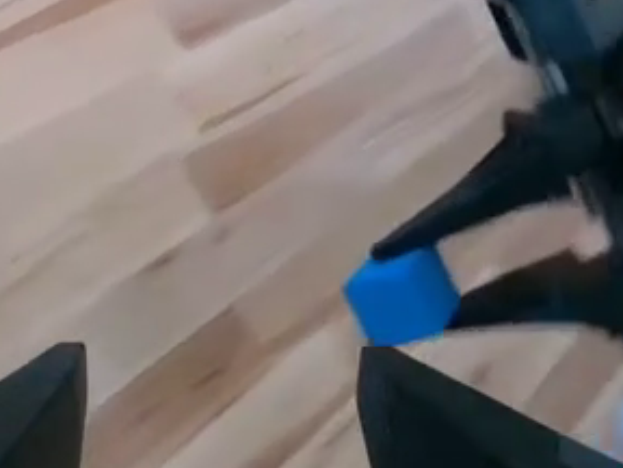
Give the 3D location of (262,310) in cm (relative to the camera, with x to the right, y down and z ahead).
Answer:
(-2.9, 4.4, 40.0)

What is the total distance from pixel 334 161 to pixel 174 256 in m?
0.134

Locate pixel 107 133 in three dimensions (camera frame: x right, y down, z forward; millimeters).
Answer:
(-110, -55, 367)

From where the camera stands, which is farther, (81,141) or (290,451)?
(290,451)

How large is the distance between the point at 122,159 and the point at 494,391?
29.1 centimetres

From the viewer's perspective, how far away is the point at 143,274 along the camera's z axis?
1.184 ft

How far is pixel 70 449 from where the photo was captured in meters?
0.087

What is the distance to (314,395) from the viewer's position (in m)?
0.406

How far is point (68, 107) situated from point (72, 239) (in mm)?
72

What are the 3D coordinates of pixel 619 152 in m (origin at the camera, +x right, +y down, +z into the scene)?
(0.107, -0.029, 0.276)

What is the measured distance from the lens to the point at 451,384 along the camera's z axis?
0.313ft

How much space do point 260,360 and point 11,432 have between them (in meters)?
0.327

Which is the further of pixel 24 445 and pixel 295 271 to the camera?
pixel 295 271

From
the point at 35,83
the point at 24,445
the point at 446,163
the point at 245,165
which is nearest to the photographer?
the point at 24,445

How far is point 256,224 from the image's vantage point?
0.411 metres

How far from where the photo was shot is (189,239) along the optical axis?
38.2cm

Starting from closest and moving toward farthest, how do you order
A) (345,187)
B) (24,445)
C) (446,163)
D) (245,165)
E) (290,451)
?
(24,445), (290,451), (245,165), (345,187), (446,163)

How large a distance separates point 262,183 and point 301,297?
0.235 ft

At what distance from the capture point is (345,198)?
45.7cm

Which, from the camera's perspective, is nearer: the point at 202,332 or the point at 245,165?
the point at 202,332

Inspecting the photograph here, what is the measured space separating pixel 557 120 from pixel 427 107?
0.242 meters

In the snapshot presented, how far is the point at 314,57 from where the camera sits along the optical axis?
47.1 cm

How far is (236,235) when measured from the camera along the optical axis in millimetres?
401
